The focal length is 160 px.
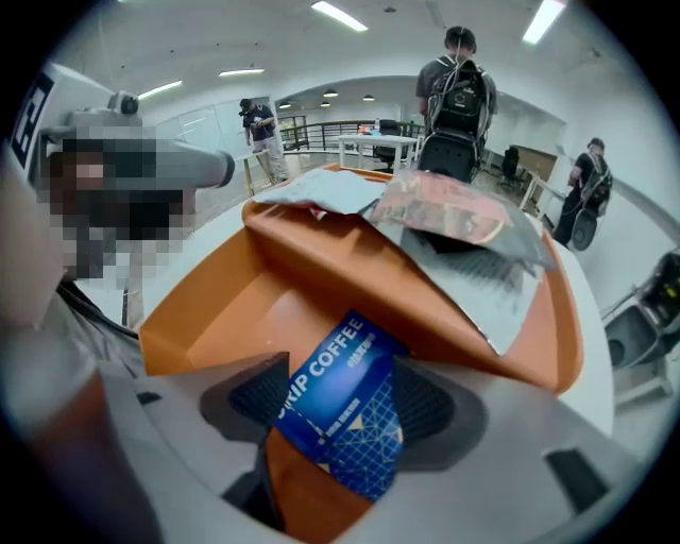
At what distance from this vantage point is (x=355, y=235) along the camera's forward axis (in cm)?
9.4

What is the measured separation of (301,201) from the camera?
9.6 centimetres

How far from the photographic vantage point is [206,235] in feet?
0.82

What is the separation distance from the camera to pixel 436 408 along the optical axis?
0.145 ft

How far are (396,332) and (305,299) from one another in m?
0.08

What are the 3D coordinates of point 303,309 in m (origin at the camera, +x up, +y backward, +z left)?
(-0.029, -0.133, 0.033)

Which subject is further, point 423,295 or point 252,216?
point 252,216

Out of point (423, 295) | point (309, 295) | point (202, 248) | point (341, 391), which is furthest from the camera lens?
point (202, 248)

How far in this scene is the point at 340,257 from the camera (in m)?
0.08

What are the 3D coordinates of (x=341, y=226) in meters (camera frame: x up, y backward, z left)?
(0.031, -0.100, 0.000)

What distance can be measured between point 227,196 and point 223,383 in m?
3.85

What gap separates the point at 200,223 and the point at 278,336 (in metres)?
3.11

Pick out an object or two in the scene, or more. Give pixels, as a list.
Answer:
- single blue drip-coffee packet (338, 426)

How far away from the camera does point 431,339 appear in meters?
0.07

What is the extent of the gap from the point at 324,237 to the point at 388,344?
0.256ft

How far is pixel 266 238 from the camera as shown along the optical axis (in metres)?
0.12

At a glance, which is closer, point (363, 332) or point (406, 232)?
point (406, 232)

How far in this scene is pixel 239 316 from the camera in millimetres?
136
